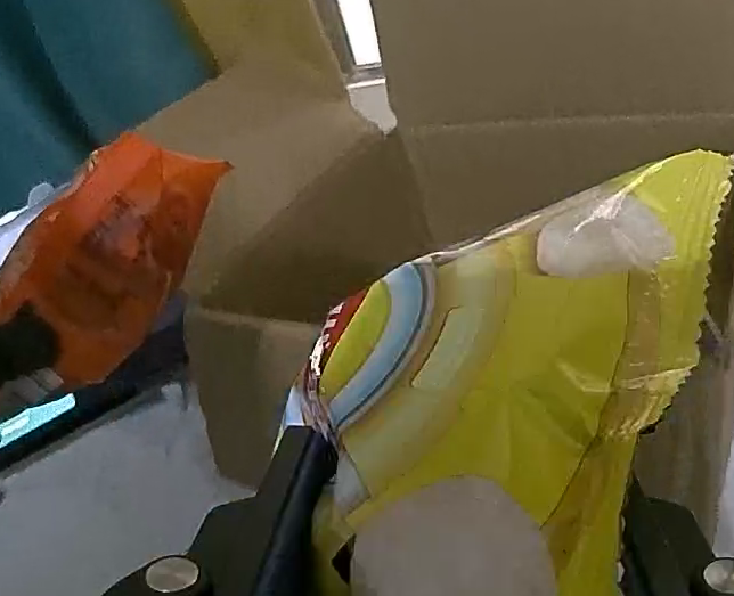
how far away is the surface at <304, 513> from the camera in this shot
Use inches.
3.8 inches
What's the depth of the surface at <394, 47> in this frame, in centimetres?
48.5 centimetres
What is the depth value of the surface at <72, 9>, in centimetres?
43.2 centimetres
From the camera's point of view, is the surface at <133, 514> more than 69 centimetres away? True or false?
false
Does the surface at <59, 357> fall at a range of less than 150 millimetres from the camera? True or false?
false
